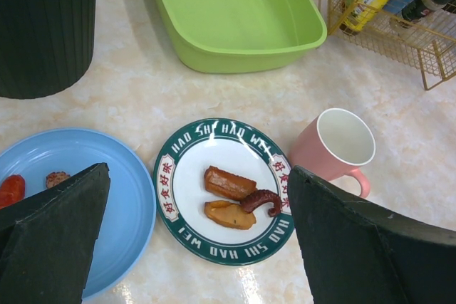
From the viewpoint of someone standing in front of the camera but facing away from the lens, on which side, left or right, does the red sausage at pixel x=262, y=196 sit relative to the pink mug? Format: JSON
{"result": "left"}
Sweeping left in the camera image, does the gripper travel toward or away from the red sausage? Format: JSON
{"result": "away from"}
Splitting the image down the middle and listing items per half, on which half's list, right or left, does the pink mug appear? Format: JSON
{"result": "right"}
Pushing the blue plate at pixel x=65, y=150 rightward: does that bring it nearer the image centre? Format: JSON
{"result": "yes"}
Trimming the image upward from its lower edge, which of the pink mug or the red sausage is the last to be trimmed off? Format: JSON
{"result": "the pink mug"}
